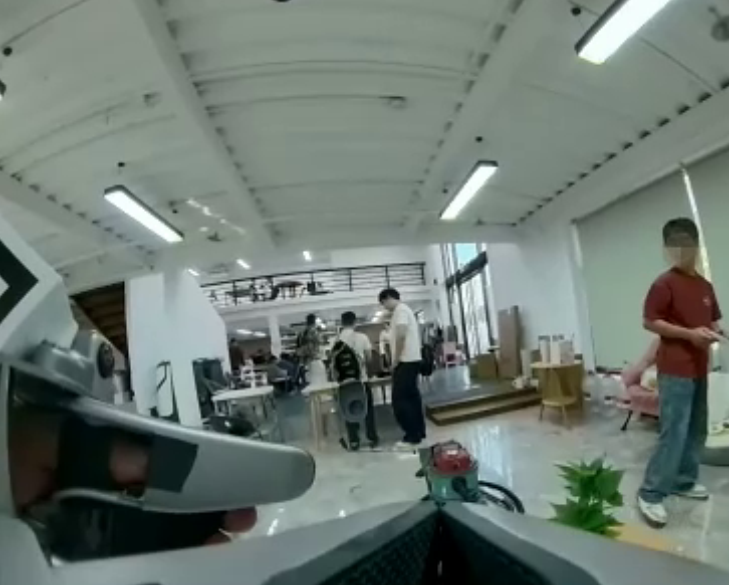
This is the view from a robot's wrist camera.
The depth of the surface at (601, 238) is 3.11 m.
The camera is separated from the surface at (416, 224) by 4.13 m.
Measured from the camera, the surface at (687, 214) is 1.91 m away.
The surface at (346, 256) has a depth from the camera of 5.39 m.
